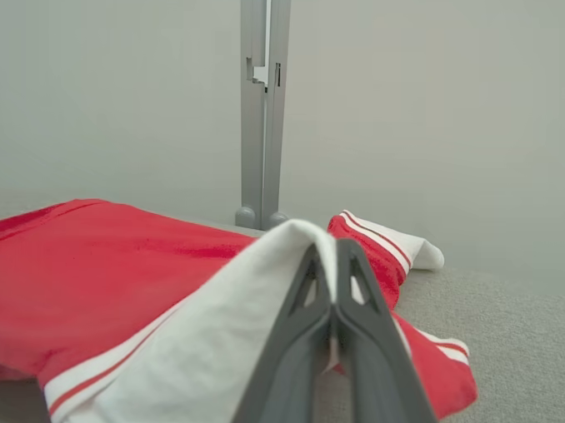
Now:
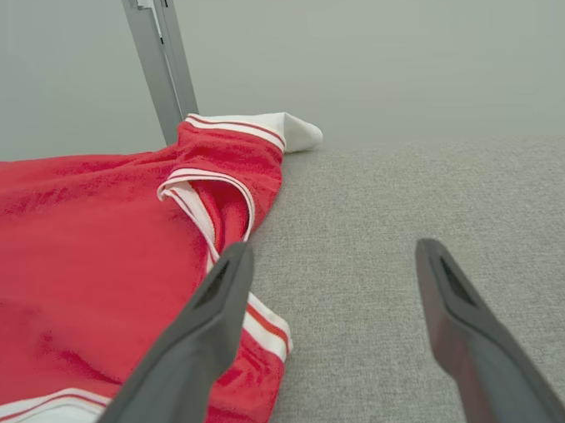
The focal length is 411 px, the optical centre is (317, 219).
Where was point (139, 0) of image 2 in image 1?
[256, 74]
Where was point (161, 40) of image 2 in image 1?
[264, 118]
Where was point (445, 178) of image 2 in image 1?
[519, 340]
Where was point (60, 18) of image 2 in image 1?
[181, 74]
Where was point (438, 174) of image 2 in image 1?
[513, 332]
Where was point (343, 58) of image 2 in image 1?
[428, 166]
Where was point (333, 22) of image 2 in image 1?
[427, 132]
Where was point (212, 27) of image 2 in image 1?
[312, 111]
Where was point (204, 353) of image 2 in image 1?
on the gripper
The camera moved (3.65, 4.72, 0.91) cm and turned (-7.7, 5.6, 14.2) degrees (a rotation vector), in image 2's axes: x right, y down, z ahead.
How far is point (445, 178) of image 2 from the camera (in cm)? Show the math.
Match in image 1: (519, 340)
Lens distortion: small
With the camera's turn undone = (519, 340) rotated by (7.7, -5.6, -14.2) degrees = (483, 234)
Shift in y = 234 - 178 = 56 px
Pixels from centre = 234 - 219 = 15 px
Depth = (focal length · move down - pixels from centre · move ahead) / shift = (411 · 4.72 - 15 · 0.91) / 56 = (1939.92 - 13.65) / 56 = 1926.27 / 56 = 34.4 cm
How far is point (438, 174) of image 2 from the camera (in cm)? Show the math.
Match in image 1: (513, 332)
Lens distortion: small
With the camera's turn undone = (513, 332) rotated by (7.7, -5.6, -14.2) degrees = (476, 228)
Shift in y = 228 - 174 = 54 px
Pixels from centre = 228 - 219 = 9 px
Depth = (focal length · move down - pixels from centre · move ahead) / shift = (411 · 4.72 - 9 · 0.91) / 54 = (1939.92 - 8.19) / 54 = 1931.73 / 54 = 35.8 cm
